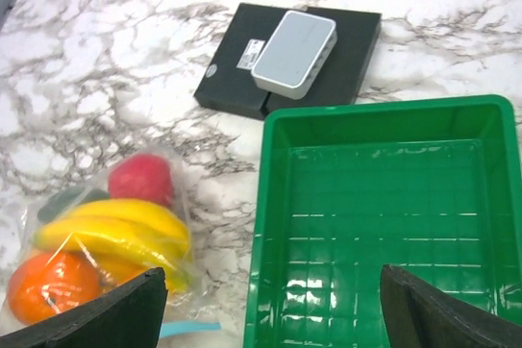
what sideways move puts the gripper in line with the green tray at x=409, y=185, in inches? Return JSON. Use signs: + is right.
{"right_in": 5.5}
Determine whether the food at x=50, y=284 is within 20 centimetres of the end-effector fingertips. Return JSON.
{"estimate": false}
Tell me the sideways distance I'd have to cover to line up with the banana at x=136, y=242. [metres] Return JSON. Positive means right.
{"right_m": -0.135}
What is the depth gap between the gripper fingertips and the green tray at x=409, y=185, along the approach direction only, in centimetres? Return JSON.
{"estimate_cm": 22.1}
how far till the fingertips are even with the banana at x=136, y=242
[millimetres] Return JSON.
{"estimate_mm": 131}
